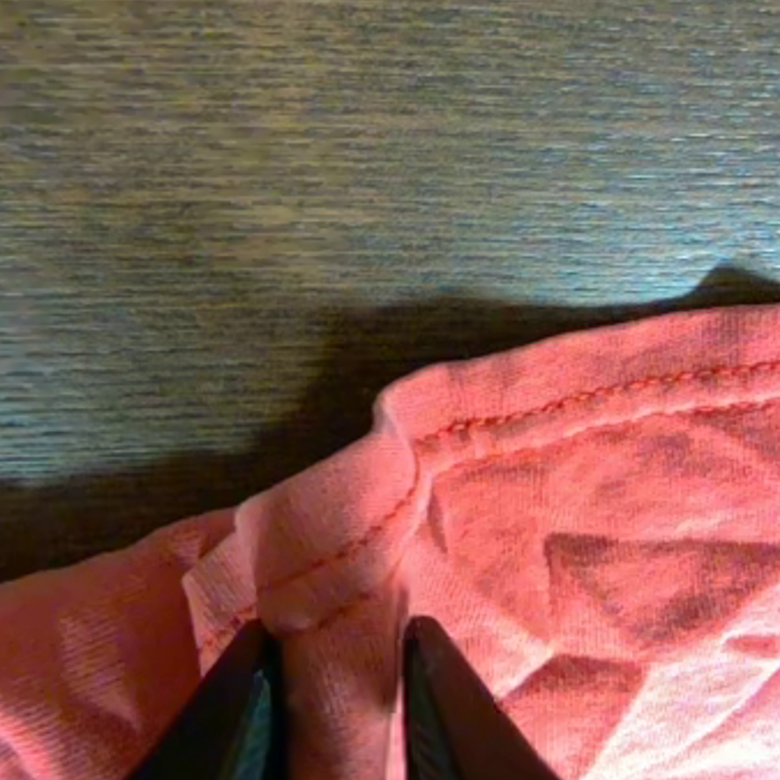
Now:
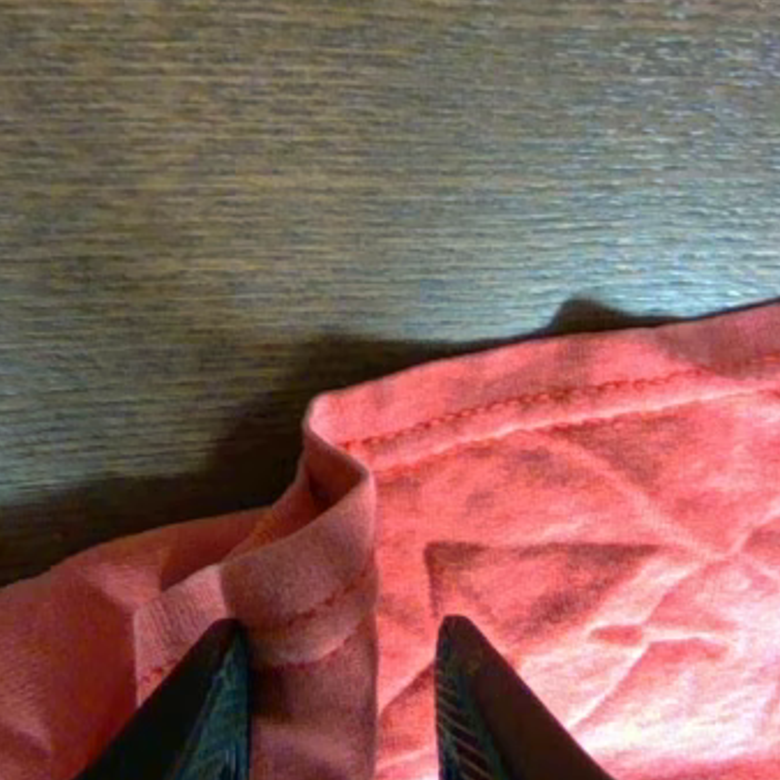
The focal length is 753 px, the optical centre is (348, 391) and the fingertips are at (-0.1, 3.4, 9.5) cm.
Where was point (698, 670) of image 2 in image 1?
out of view
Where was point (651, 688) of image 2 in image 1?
out of view
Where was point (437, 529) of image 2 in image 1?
[560, 520]
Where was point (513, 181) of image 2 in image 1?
[670, 128]
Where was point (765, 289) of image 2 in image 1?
out of view
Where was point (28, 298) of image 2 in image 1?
[126, 248]
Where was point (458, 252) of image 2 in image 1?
[600, 209]
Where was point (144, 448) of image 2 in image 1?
[241, 417]
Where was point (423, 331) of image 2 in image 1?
[555, 297]
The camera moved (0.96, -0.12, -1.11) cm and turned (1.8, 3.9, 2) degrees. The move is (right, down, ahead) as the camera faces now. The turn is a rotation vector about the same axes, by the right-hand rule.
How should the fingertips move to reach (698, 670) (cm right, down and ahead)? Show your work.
Same point in image 1: out of view, so can't triangulate
Depth by eye ≈ 13.5 cm
Right of the camera = (x - centre x) * depth / focal length = (698 - 348) * 13.5 / 753 = 6.3 cm
Down from the camera = (y - centre y) * depth / focal length = (670 - 391) * 13.5 / 753 = 5.0 cm
Offset = (right, down, depth) - fingertips = (6.3, 5.0, 13.5) - (-0.1, 3.4, 9.5) = (6.4, 1.6, 4.0) cm
Between the fingers? no
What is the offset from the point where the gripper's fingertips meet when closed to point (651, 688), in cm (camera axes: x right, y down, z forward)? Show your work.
Same point in image 1: out of view, so can't triangulate
Depth by eye ≈ 13.4 cm
Right of the camera = (x - centre x) * depth / focal length = (651 - 348) * 13.4 / 753 = 5.4 cm
Down from the camera = (y - centre y) * depth / focal length = (688 - 391) * 13.4 / 753 = 5.3 cm
Offset = (right, down, depth) - fingertips = (5.4, 5.3, 13.4) - (-0.1, 3.4, 9.5) = (5.5, 1.9, 3.9) cm
Between the fingers? no
